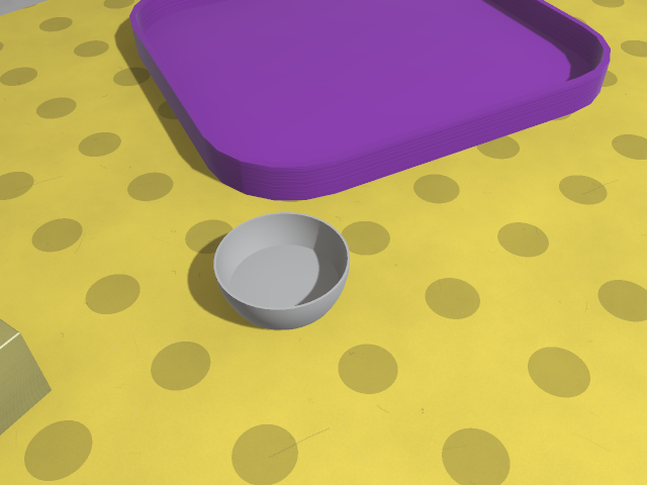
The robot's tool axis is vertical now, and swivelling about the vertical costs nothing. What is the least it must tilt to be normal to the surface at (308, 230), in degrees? about 78°
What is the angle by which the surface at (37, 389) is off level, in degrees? about 90°
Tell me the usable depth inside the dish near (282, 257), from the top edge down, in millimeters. about 17 mm
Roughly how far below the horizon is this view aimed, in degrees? about 44°
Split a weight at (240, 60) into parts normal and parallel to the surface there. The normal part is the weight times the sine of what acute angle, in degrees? about 90°
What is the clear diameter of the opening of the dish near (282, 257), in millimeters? about 60 mm
